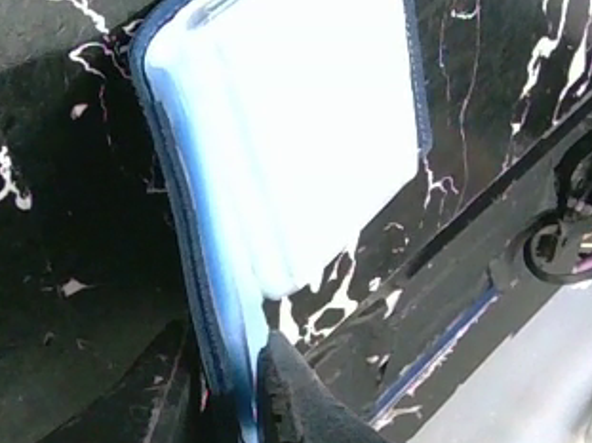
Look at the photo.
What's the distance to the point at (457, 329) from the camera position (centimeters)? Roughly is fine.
about 39 centimeters
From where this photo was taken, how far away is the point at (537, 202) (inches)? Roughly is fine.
about 16 inches
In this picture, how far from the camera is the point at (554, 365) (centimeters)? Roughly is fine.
about 59 centimeters
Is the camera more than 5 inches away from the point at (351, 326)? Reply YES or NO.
YES
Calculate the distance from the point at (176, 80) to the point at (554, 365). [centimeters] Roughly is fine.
about 50 centimeters
